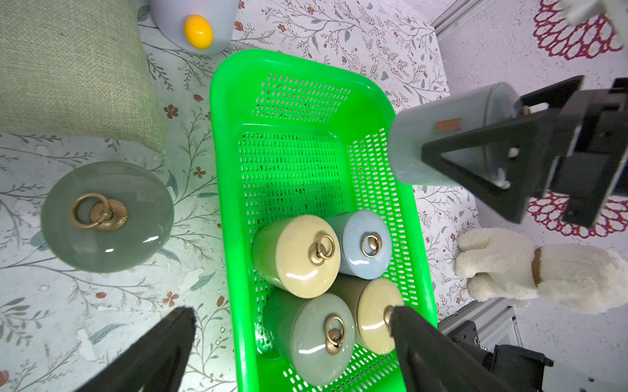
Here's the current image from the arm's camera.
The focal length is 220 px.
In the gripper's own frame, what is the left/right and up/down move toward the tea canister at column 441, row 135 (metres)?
0.118 m to the right; 0.046 m up.
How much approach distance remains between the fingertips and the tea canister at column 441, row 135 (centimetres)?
12.1 cm.
